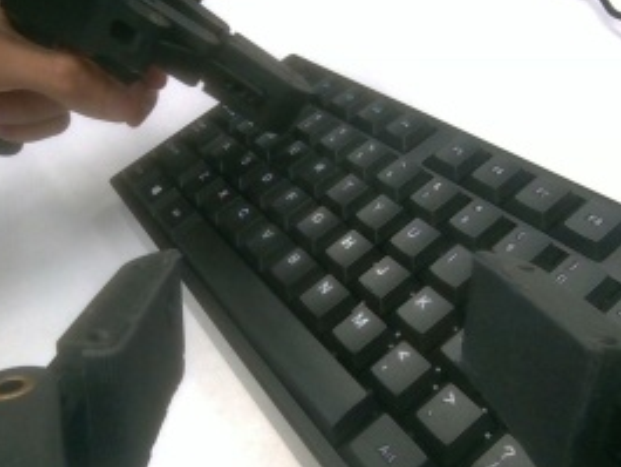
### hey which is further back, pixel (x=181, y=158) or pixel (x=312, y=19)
Pixel (x=312, y=19)

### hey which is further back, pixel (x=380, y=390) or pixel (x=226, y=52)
Pixel (x=226, y=52)

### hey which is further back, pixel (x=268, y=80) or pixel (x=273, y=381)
Pixel (x=268, y=80)

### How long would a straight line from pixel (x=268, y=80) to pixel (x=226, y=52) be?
Approximately 2.0 centimeters

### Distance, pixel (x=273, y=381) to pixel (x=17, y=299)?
Approximately 15.4 centimeters

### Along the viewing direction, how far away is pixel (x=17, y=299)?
Approximately 24.1 centimeters

